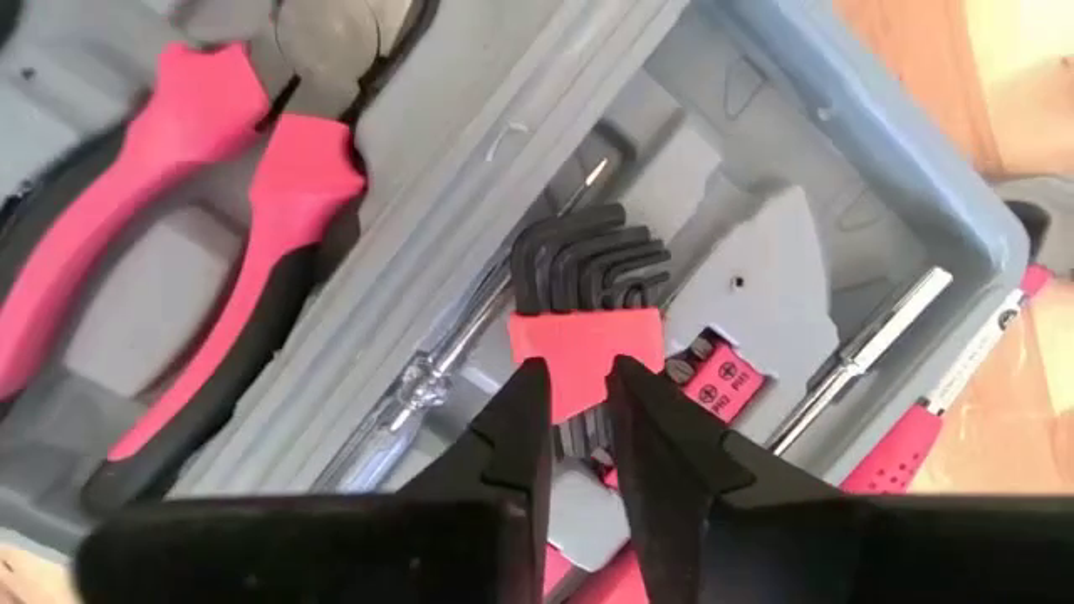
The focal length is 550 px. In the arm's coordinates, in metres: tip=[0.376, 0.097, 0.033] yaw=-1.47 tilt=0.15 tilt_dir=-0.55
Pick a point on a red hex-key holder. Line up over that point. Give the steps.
Red hex-key holder: at (571, 353)
Going straight down, the gripper lands at: (575, 367)
Gap right in the picture ≈ -0.002 m
Gap up in the picture ≈ 0.003 m
Picture right, in the arm's axes = (cos(yaw), sin(yaw)) = (cos(-1.47), sin(-1.47)) = (0.101, -0.995)
Picture up, in the arm's axes = (-sin(yaw), cos(yaw)) = (0.995, 0.101)
Move = gap right * picture right + gap up * picture up = -0.002 * (0.101, -0.995) + 0.003 * (0.995, 0.101) = (0.003, 0.002) m
New position = tip + move = (0.376, 0.097) + (0.003, 0.002) = (0.379, 0.099) m
Length of the move = sqrt(0.003^2 + 0.002^2) = 0.004 m
Lined up already (within 0.02 m)? 0.004 < 0.02, so yes
